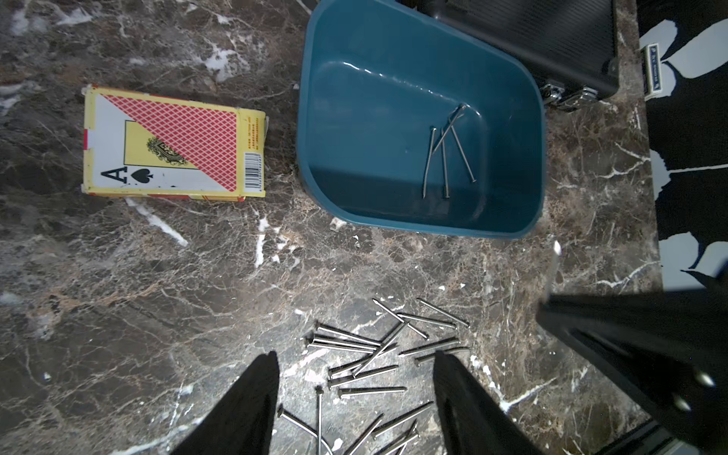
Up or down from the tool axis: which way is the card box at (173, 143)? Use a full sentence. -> In the tool frame, pointing straight at the card box at (173, 143) requires the gripper to move up.
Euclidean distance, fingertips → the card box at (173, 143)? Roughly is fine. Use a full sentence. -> The Euclidean distance from the gripper fingertips to the card box at (173, 143) is 185 millimeters.
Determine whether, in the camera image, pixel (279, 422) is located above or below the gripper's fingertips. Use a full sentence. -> Pixel (279, 422) appears below the gripper's fingertips in the camera image.
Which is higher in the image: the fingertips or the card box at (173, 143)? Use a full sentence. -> The card box at (173, 143) is higher in the image.
